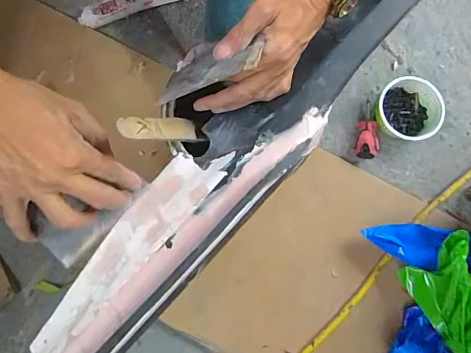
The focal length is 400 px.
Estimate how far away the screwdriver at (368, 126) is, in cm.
60.8
